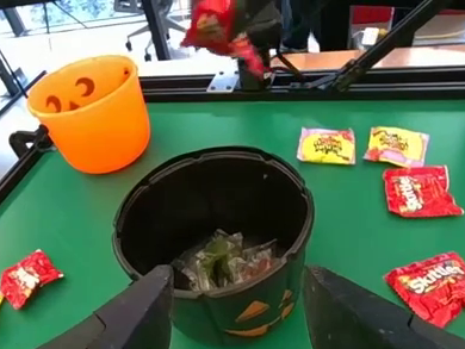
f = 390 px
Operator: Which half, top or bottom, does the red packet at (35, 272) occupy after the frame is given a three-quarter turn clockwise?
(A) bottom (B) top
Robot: A
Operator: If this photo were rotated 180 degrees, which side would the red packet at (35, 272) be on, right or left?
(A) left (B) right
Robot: B
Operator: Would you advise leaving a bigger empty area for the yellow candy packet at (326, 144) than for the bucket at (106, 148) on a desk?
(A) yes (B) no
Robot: B
